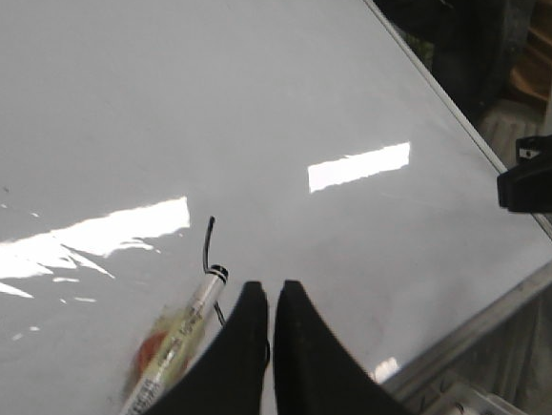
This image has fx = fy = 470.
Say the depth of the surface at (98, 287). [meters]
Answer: It's about 0.286 meters away.
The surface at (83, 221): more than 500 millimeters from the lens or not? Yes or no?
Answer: no
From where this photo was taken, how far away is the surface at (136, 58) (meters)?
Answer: Looks like 0.394 meters.
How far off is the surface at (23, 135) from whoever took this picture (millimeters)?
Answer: I'd estimate 307 millimeters.
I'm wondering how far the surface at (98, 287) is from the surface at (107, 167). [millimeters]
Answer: It comes to 87 millimeters.
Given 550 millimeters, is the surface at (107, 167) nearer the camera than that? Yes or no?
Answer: yes
